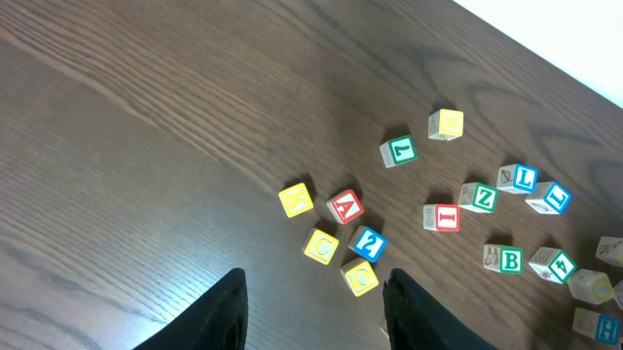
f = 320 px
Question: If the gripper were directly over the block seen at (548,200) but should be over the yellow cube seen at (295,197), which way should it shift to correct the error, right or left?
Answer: Left.

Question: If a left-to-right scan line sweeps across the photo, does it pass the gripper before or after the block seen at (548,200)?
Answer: Before.

